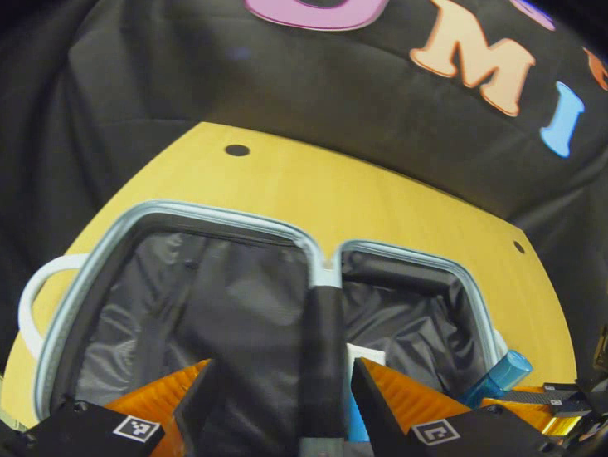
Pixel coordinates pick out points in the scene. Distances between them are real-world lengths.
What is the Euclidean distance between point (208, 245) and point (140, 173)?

0.259 m

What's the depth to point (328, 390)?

0.168 m

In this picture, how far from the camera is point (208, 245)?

0.279 m

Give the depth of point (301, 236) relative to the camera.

0.297 m

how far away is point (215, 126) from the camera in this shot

0.605 m

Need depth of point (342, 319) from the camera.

0.228 m

